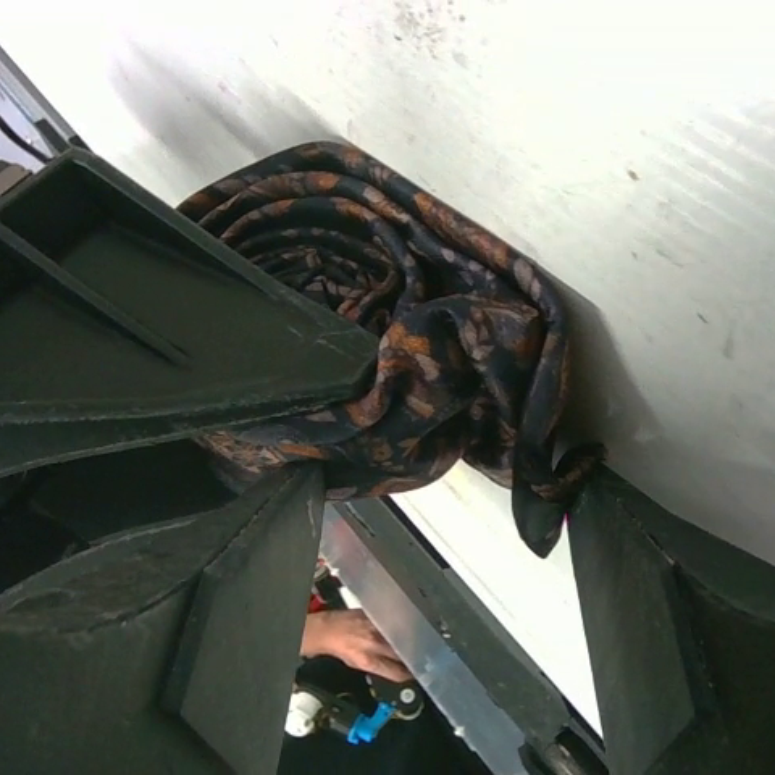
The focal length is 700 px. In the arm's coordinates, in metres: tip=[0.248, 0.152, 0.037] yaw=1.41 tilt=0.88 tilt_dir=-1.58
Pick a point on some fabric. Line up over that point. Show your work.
Fabric: pixel (317, 210)
Where the gripper would land: (465, 455)
Gap right in the picture: about -0.054 m
Gap up in the picture: about 0.030 m
Picture right, in the arm's axes = (cos(yaw), sin(yaw)) = (cos(1.41), sin(1.41)) = (0.160, 0.987)
Picture up, in the arm's axes = (-sin(yaw), cos(yaw)) = (-0.987, 0.160)
Move = gap right * picture right + gap up * picture up = -0.054 * (0.160, 0.987) + 0.030 * (-0.987, 0.160) = (-0.038, -0.048) m
Goal = tip + move = (0.248, 0.152) + (-0.038, -0.048) = (0.210, 0.104) m
Length of the move = sqrt((-0.038)^2 + (-0.048)^2) = 0.061 m
Already lined up (within 0.02 m)? 0.061 >= 0.02, so no
